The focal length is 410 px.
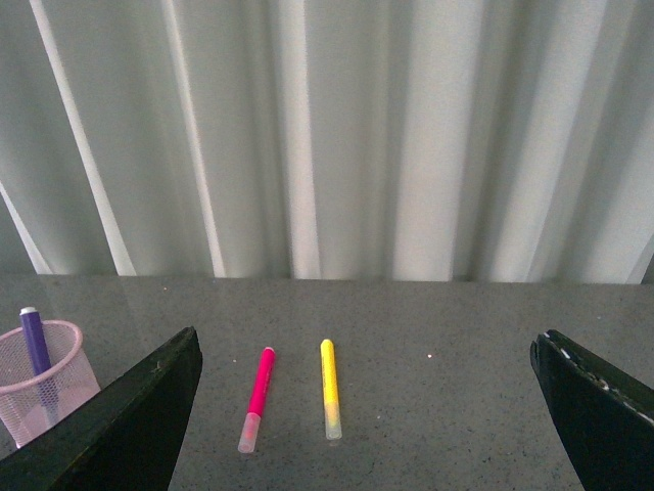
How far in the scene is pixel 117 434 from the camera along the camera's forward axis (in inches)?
2.66

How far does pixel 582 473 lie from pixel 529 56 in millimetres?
535

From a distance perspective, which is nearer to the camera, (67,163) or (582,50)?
(582,50)

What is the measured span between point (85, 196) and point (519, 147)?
669 mm

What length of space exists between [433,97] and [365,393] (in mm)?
368

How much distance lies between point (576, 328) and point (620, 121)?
28.4 cm

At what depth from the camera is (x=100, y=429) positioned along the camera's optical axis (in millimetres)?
66

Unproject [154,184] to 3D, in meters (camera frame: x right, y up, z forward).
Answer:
(-0.266, 0.102, 0.625)

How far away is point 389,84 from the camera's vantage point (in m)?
0.532

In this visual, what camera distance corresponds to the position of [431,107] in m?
0.520

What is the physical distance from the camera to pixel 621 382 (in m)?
0.076

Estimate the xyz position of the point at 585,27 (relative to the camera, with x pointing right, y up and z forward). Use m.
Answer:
(0.288, 0.250, 0.451)

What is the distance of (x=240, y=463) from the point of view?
377 mm

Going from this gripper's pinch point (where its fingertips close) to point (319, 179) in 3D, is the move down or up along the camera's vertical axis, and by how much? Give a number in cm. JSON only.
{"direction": "up", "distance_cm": 12.2}

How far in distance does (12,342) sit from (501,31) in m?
0.624

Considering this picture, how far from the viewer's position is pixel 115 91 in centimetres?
53.8

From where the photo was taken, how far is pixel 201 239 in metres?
0.678

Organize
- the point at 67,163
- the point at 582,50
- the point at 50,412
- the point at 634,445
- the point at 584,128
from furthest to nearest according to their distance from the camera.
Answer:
1. the point at 67,163
2. the point at 584,128
3. the point at 582,50
4. the point at 50,412
5. the point at 634,445

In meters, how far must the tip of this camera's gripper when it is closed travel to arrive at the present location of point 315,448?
0.335

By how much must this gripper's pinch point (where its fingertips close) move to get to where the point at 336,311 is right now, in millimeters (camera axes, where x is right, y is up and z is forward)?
(5, -64, 481)

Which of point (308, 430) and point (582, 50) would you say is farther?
point (582, 50)

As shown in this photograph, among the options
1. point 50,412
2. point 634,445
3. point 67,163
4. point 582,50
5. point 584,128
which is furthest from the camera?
point 67,163

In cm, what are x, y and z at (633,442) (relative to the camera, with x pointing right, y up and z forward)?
(5.3, -3.3, 7.0)

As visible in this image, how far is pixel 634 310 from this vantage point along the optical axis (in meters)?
0.569

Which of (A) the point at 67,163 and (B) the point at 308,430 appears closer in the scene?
(B) the point at 308,430

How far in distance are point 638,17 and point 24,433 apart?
30.40 inches

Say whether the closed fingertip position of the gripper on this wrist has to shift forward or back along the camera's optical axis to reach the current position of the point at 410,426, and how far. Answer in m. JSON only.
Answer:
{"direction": "forward", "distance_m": 0.309}
